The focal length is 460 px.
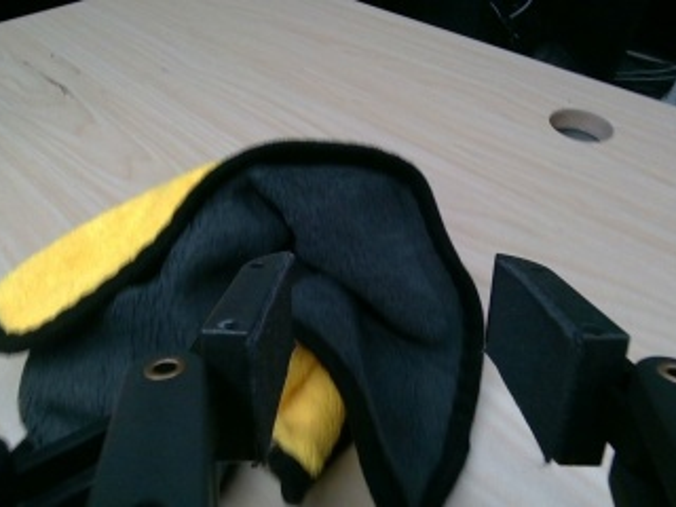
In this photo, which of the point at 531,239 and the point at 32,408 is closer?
the point at 32,408

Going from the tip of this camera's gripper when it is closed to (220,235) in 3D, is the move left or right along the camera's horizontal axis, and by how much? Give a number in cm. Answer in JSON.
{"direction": "left", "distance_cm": 5.6}

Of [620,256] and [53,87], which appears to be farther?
[53,87]

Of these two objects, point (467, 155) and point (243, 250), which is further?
point (467, 155)

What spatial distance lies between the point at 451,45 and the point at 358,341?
14.98 inches

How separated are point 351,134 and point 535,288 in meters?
0.29

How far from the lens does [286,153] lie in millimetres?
192

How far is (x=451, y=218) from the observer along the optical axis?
291mm

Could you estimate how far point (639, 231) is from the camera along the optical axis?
28.3 centimetres

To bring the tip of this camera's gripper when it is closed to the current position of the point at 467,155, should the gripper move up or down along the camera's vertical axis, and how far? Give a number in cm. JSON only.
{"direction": "up", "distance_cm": 7.8}

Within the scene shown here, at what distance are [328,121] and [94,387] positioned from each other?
0.865ft

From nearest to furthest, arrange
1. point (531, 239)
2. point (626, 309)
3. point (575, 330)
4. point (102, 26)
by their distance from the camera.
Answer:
1. point (575, 330)
2. point (626, 309)
3. point (531, 239)
4. point (102, 26)

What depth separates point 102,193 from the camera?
307mm

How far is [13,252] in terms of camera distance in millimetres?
272

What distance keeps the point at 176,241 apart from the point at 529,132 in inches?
11.50

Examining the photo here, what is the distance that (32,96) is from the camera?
1.291 feet

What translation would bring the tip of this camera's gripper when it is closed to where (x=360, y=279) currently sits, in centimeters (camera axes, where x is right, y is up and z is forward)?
(-0.1, -0.5, 8.9)

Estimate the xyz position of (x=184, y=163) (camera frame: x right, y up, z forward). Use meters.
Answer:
(-0.109, 0.064, 0.328)

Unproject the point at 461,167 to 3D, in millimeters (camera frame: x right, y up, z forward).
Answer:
(88, 61, 325)

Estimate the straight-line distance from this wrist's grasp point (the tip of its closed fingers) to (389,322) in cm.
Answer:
10.6

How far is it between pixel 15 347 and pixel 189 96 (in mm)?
280

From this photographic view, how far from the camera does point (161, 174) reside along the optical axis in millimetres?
321

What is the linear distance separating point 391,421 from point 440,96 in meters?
0.29

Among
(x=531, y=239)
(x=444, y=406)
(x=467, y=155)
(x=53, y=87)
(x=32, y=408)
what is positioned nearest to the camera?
(x=32, y=408)

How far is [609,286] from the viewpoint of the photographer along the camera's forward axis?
254 mm

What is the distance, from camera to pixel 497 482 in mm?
188

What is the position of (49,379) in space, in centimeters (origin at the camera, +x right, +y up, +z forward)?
(-10.4, -4.6, 16.7)
